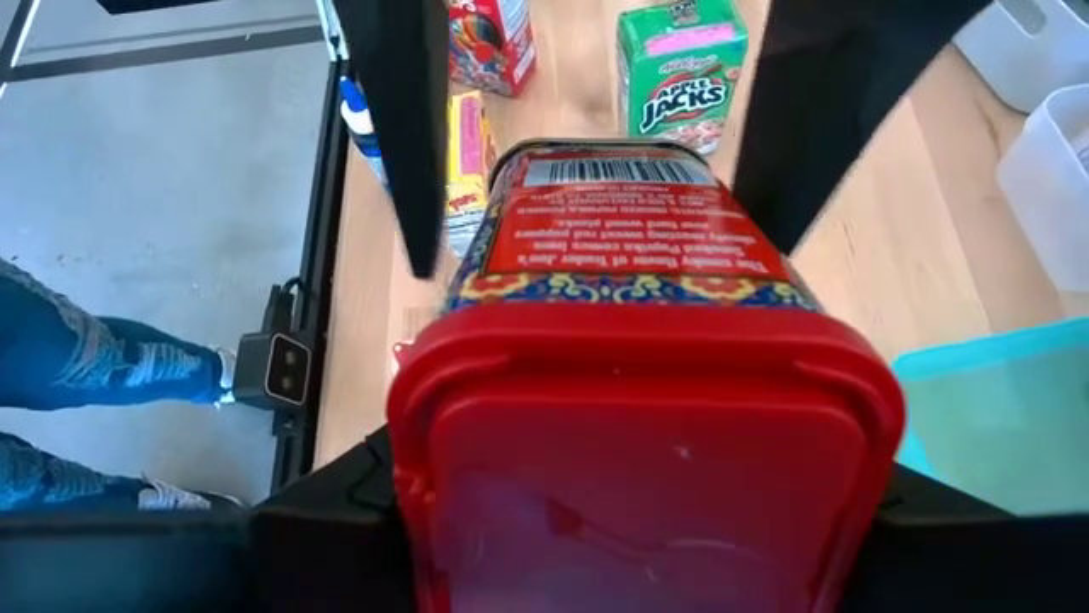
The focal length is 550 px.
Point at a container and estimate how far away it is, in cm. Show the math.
Position in the image: (644, 416)
Endpoints: (397, 377), (892, 377)
Size in pixels = 892 - 397 = 495 px
Physical size ≈ 4.3 cm
Depth = focal length × physical size / size in pixels = 550 × 4.3 / 495 = 4.8 cm
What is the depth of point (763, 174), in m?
0.101
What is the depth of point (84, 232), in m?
1.588
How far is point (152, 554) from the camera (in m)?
0.034
